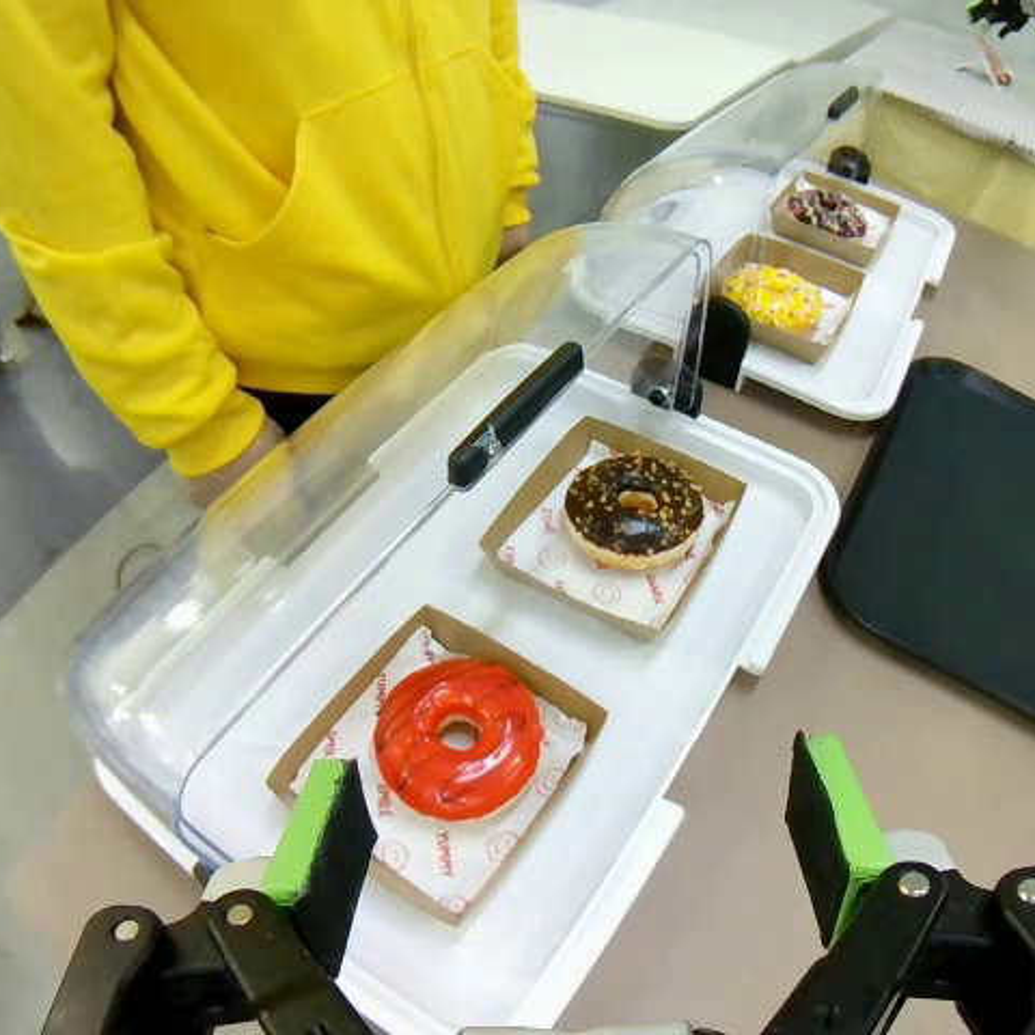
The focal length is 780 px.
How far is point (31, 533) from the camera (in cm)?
174.8
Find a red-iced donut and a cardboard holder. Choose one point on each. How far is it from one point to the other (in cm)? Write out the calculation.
Red-iced donut: at (447, 781), depth ≈ 38.4 cm
Cardboard holder: at (721, 486), depth ≈ 53.9 cm
Gap in the image plane ≈ 24.0 cm
Depth gap = 53.9 - 38.4 = 15.5 cm
Distance = √(gap in the image plane² + depth gap²) = √(24.0² + 15.5²) = 28.6 cm
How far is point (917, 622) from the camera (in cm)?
49.1
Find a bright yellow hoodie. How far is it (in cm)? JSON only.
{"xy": [242, 192], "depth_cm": 47.4}
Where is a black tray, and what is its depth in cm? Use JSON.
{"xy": [984, 550], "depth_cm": 52.9}
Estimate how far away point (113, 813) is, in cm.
40.9
